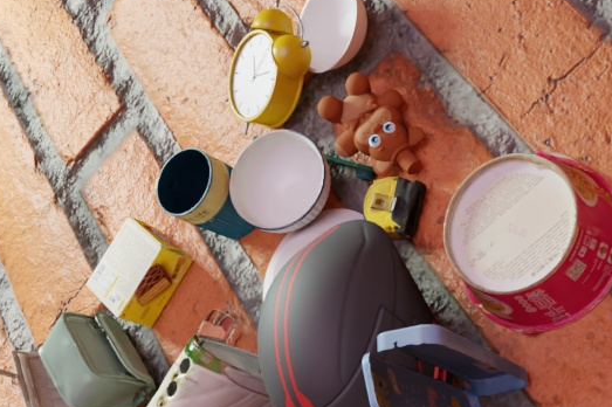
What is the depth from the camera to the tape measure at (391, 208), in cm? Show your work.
Opposite edges: (363, 205), (422, 205)
True span parallel to the image plane ≈ 6.4 cm
Span in the image = 422 - 363 = 59 px
Focal length ≈ 1070 px
Distance from the camera = focal length * true span / span in the image = 1070 * 6.4 / 59 = 116.1 cm
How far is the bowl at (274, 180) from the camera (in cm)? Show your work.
Opposite edges: (280, 129), (280, 233)
True span parallel to the image plane ≈ 11.8 cm
Span in the image = 233 - 129 = 104 px
Distance from the camera = focal length * true span / span in the image = 1070 * 11.8 / 104 = 121.4 cm
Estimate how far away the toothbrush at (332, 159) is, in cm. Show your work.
Opposite edges: (284, 133), (376, 175)
True span parallel to the image plane ≈ 11.7 cm
Span in the image = sqrt((376 - 284)^2 + (175 - 133)^2) = 101 px
Distance from the camera = focal length * true span / span in the image = 1070 * 11.7 / 101 = 124.0 cm
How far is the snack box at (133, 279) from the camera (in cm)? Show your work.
Opposite edges: (163, 236), (112, 314)
True span parallel to the image plane ≈ 11.5 cm
Span in the image = sqrt((163 - 112)^2 + (314 - 236)^2) = 93 px
Distance from the camera = focal length * true span / span in the image = 1070 * 11.5 / 93 = 132.3 cm
